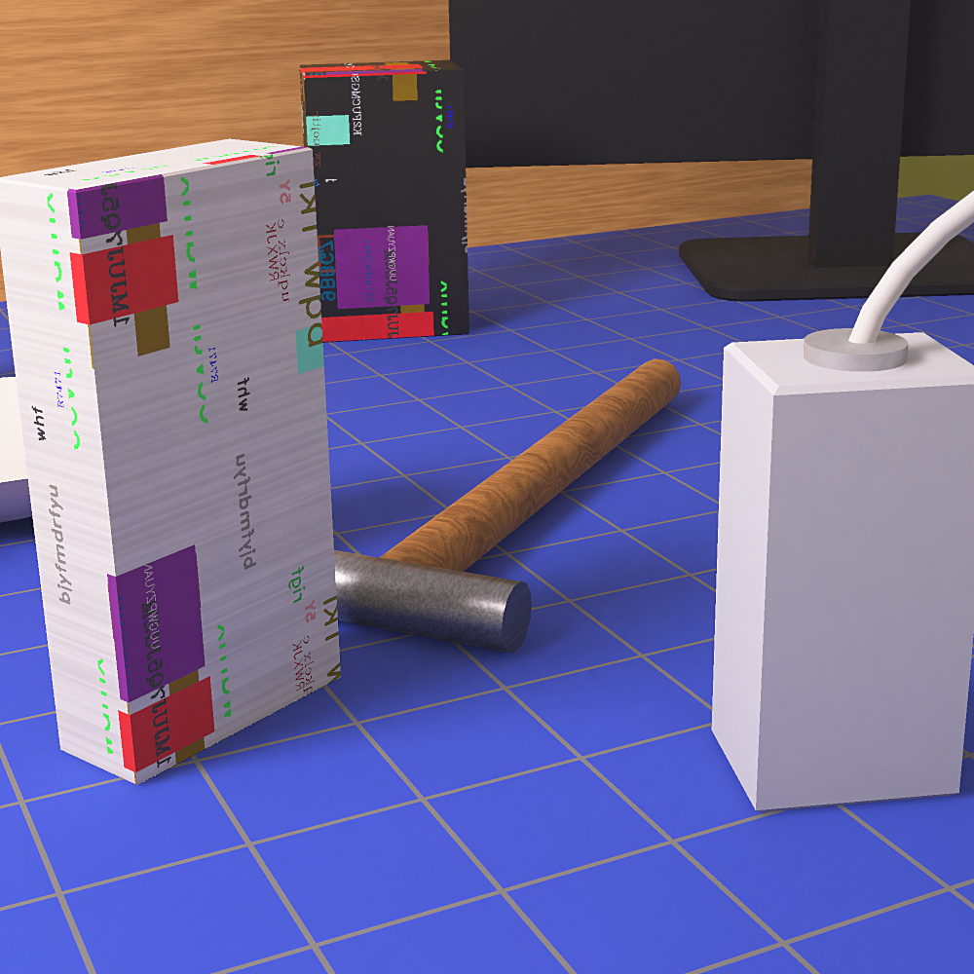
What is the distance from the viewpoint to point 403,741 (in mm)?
545

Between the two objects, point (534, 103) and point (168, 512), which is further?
point (534, 103)

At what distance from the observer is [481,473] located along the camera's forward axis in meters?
0.79

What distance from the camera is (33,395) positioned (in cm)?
49.6

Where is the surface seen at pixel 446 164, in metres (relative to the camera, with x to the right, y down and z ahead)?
(-0.025, -0.197, 1.003)

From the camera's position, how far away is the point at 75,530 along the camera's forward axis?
50.2cm

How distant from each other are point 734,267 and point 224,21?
0.45 metres

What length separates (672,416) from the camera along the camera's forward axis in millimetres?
873

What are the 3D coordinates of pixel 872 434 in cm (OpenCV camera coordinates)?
(10.8, -1.5, 46.0)

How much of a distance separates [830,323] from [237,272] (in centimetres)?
61.8

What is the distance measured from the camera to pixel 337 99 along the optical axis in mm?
980

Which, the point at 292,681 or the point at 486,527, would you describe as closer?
the point at 292,681

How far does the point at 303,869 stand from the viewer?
0.47 m

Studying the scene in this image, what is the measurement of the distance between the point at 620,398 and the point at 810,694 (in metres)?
0.35

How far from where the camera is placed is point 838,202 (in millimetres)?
1143

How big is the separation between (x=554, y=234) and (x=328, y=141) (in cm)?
50.3

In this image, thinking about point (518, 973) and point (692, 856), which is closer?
point (518, 973)
